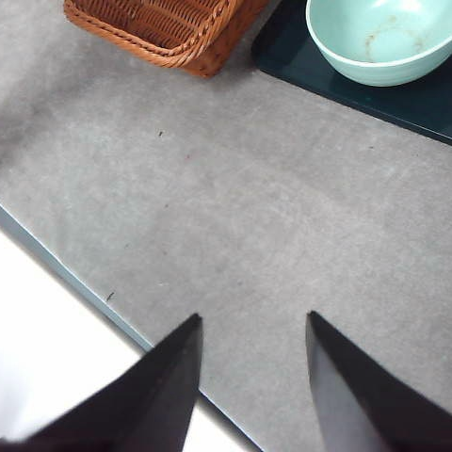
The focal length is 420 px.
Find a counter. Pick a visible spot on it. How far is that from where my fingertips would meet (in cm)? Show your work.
Where the fingertips would meet: pixel (255, 326), depth: about 12.3 cm
Counter: pixel (254, 235), depth: about 33.9 cm
Forward = object depth - fingertip depth = 33.9 - 12.3 = 21.6 cm
Right of the fingertips: about 0.1 cm
Down from the fingertips: about -2.1 cm
Distance = sqrt(forward^2 + right^2 + down^2) = sqrt(21.6^2 + 0.1^2 + (-2.1)^2) = 21.7 cm
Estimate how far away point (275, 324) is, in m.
0.312
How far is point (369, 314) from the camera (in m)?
0.292
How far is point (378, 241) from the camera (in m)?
0.306
